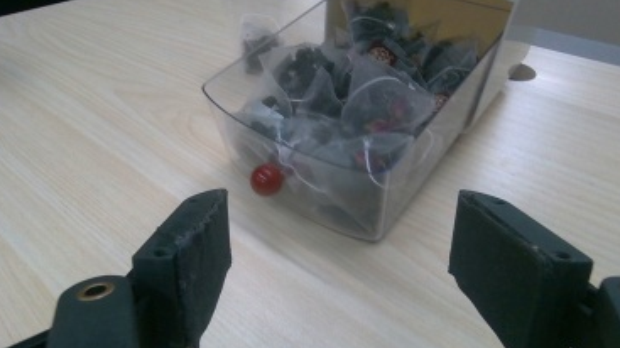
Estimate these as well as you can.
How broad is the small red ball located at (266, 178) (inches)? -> 0.7in
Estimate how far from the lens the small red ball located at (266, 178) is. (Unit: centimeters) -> 19.2cm
